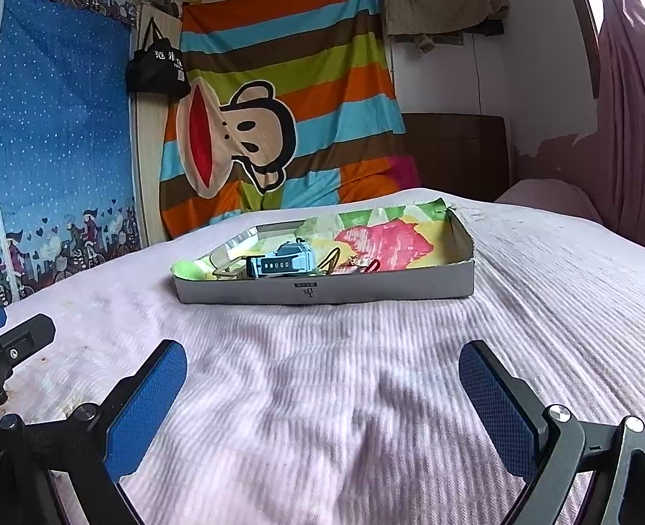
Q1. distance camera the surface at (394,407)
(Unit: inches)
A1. Approx. 7.4 inches

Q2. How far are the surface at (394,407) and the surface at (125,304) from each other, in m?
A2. Approx. 0.321 metres

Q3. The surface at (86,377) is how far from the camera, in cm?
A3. Approx. 20.4 centimetres

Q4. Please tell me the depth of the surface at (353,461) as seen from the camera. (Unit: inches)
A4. Approx. 6.4 inches

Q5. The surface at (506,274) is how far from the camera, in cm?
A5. Approx. 28.3 centimetres

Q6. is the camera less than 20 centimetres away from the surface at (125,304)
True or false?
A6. False

